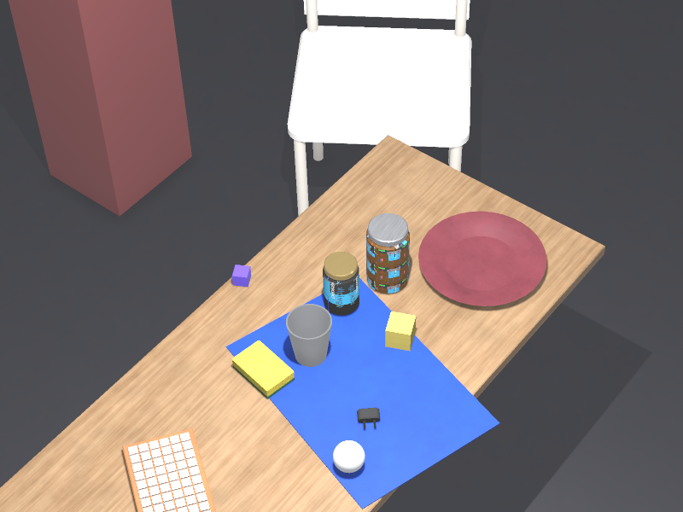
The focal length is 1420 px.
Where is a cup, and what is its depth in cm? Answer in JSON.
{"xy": [309, 333], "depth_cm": 269.5}
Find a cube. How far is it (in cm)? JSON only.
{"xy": [400, 331], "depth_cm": 266.6}
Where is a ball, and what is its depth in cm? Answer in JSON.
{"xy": [348, 456], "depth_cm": 247.5}
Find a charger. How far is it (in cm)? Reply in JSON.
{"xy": [368, 416], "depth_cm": 257.6}
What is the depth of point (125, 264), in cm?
375.6
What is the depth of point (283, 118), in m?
4.128
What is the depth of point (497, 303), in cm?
274.7
